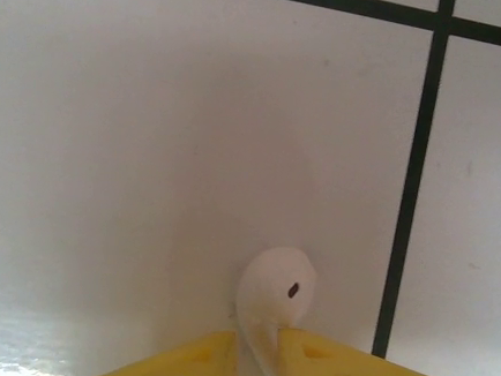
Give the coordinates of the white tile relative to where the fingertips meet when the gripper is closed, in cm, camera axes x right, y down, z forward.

(-2.9, -4.0, -0.3)

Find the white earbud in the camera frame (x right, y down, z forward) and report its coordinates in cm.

(0.6, 2.3, 9.8)

